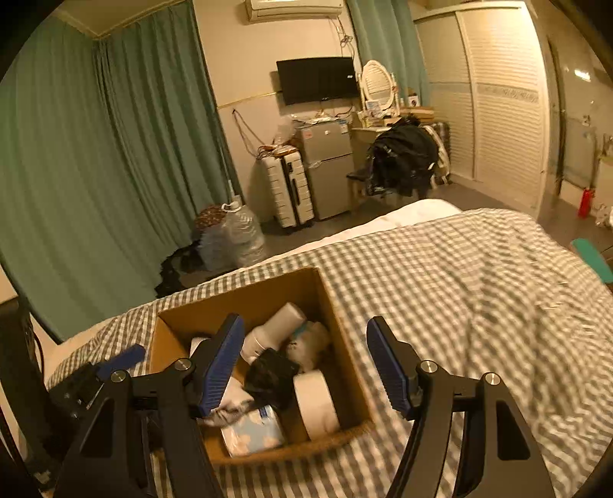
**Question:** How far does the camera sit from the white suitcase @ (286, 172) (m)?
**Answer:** 1.608 m

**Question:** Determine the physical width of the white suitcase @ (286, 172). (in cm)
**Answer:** 26.9 cm

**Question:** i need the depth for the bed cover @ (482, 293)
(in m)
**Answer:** 0.309 m

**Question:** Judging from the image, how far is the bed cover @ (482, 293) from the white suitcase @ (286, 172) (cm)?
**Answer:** 152.2 cm

